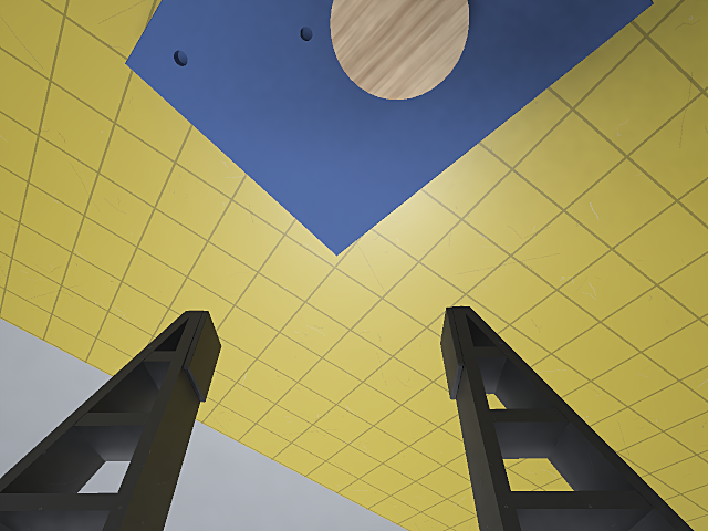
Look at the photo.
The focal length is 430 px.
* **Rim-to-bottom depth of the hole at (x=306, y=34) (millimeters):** 3
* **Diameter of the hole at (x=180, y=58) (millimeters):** 6
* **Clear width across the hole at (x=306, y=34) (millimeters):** 5
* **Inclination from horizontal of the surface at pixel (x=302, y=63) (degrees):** 0
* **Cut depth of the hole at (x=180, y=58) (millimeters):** 4
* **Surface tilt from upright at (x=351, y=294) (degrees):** 90
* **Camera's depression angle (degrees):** 55
